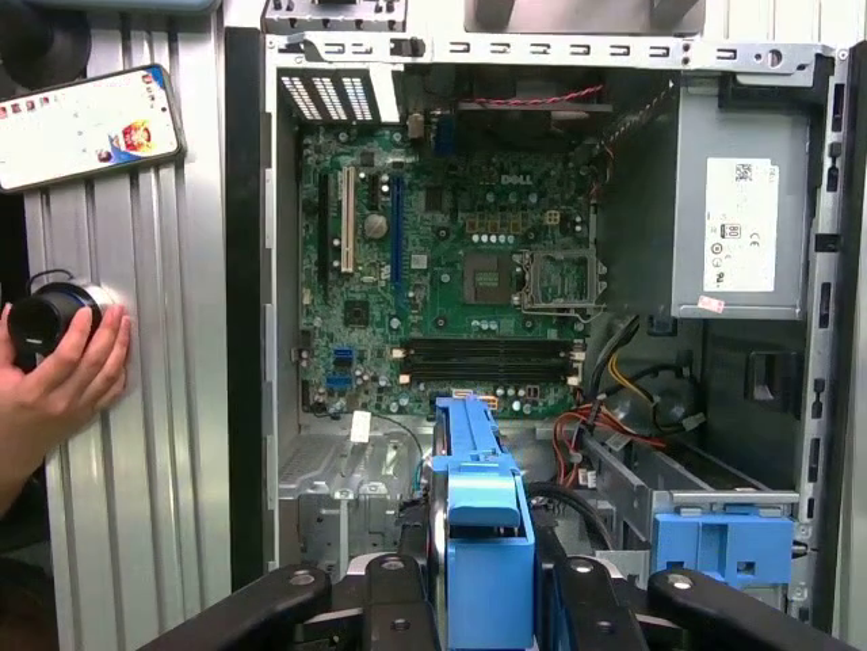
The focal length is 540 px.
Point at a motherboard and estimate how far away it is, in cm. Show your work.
Location: (453, 284)
Opposite edges: (302, 270), (599, 275)
Apparent span = sqrt((599 - 302)^2 + (275 - 270)^2) = 297 px
Real span ≈ 24.6 cm
Depth = focal length * real span / apparent span = 540 * 24.6 / 297 = 44.7 cm
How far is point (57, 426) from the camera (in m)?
0.449
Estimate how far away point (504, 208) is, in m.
0.452
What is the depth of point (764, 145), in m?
0.312
